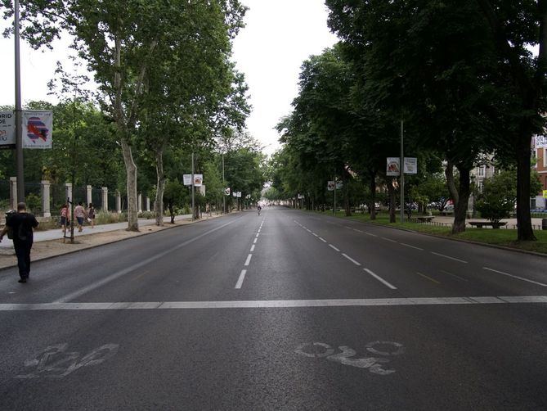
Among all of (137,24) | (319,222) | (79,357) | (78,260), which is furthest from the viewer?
(319,222)

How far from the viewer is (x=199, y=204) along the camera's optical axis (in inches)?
1821

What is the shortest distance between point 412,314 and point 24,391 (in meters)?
5.18

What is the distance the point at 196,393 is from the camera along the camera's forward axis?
3.95 meters

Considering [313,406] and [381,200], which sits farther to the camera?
[381,200]

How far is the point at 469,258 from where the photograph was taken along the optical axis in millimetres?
13766

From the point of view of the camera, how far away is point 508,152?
19078 mm

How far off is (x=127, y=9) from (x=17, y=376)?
1939cm

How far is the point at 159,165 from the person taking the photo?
32.9 meters

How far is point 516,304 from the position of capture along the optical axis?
290 inches

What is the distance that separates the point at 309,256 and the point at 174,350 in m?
9.19

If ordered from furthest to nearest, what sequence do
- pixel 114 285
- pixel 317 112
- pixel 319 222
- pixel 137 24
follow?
pixel 319 222
pixel 317 112
pixel 137 24
pixel 114 285

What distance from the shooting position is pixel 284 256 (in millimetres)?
14078

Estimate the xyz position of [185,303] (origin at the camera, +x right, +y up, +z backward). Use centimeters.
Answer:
(-153, -170, -751)

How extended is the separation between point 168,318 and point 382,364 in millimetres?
3372

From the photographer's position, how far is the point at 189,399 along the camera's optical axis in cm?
384

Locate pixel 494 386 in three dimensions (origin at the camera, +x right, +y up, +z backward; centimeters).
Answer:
(207, -169, -405)

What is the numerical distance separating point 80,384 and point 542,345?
518 cm

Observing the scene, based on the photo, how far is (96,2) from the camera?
1970 cm

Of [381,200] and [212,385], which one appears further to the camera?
[381,200]

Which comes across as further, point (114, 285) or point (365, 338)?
point (114, 285)

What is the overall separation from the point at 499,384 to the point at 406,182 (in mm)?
41094

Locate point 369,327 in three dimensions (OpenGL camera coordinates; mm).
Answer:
(1316, -1681, -5945)
